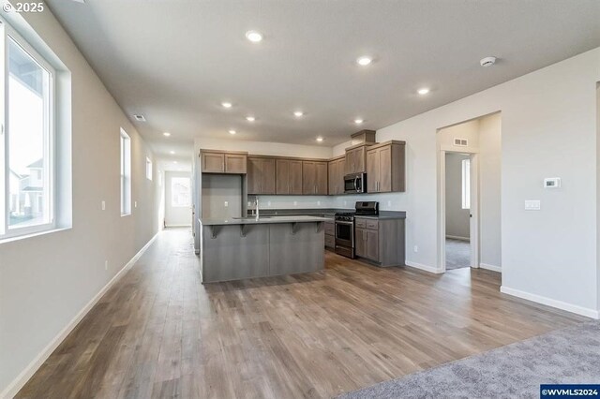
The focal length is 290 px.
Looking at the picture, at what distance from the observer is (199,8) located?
7.61 ft

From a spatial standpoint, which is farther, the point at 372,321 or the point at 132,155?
the point at 132,155

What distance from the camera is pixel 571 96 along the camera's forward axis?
3.17 m

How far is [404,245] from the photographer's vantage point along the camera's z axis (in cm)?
560

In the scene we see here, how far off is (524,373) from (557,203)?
2197 millimetres

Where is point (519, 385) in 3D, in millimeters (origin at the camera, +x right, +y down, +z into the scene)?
(1453, 1230, 1896)

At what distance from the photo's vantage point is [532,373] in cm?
203

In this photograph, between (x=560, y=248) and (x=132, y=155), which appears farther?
(x=132, y=155)

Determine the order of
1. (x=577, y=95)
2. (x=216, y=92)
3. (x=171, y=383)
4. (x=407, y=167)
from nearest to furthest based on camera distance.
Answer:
(x=171, y=383), (x=577, y=95), (x=216, y=92), (x=407, y=167)

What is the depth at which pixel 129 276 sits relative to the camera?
4648 mm

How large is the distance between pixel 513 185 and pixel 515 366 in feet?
8.11

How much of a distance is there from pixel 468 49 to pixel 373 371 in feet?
10.4

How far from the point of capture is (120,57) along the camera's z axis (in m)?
3.12

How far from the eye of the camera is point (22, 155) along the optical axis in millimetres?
2184

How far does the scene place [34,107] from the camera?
239cm

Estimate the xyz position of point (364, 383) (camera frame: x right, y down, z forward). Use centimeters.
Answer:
(43, 123, 192)

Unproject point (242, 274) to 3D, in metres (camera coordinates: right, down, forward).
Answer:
(-0.91, 1.19, 4.54)

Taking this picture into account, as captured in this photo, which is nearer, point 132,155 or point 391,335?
point 391,335

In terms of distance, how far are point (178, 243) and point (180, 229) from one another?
4.74 metres

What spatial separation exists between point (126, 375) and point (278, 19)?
300 cm

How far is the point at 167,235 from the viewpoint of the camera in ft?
34.1

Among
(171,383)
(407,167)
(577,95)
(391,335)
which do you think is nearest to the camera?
(171,383)

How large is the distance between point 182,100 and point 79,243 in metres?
2.49
